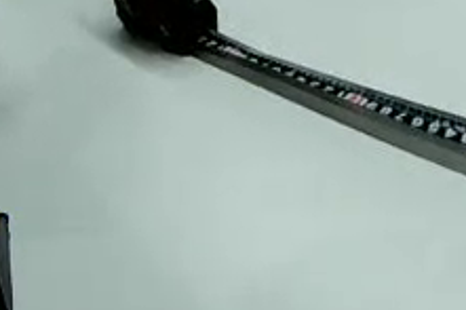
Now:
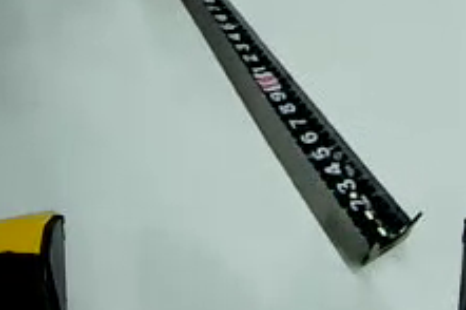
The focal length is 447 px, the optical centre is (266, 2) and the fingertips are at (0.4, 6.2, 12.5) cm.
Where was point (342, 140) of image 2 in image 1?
[442, 111]
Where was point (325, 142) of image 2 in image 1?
[431, 119]
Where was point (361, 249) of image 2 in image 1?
out of view
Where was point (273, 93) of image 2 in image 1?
[367, 106]
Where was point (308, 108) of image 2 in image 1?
[401, 103]
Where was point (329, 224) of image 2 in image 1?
[463, 169]
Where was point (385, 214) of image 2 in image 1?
out of view
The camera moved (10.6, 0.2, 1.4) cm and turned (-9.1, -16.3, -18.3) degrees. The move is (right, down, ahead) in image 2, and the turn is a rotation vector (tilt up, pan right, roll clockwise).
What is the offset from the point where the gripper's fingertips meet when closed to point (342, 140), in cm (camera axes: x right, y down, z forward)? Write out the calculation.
In image 1: (442, 111)
Lens distortion: large, but it has little effect on this depth
Corrected for the turn = (442, 111) rotated by (9.1, 16.3, 18.3) degrees = (559, 127)
Parallax in x = 559 − 342 = 217 px
Pixels from centre = 559 − 266 = 293 px
Depth = (focal length × move right − pixels from centre × move ahead) ÷ parallax = (447 × 10.6 − 293 × 1.4) ÷ 217 = (4738.2 − 410.2) ÷ 217 = 4328 ÷ 217 = 19.9 cm
Right of the camera ≈ 3.5 cm
Down from the camera ≈ 6.4 cm
Offset = (right, down, depth) − fingertips = (3.5, 6.4, 19.9) − (0.4, 6.2, 12.5) = (3.1, 0.2, 7.4) cm
Would the fingertips close on that exact spot? no
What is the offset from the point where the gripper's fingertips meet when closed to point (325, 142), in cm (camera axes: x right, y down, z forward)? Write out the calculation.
In image 1: (431, 119)
Lens distortion: large, but it has little effect on this depth
Corrected for the turn = (431, 119) rotated by (9.1, 16.3, 18.3) degrees = (542, 129)
Parallax in x = 542 − 325 = 217 px
Pixels from centre = 542 − 266 = 276 px
Depth = (focal length × move right − pixels from centre × move ahead) ÷ parallax = (447 × 10.6 − 276 × 1.4) ÷ 217 = (4738.2 − 386.4) ÷ 217 = 4351.8 ÷ 217 = 20.1 cm
Right of the camera ≈ 2.7 cm
Down from the camera ≈ 6.5 cm
Offset = (right, down, depth) − fingertips = (2.7, 6.5, 20.1) − (0.4, 6.2, 12.5) = (2.3, 0.3, 7.6) cm
Would the fingertips close on that exact spot? no
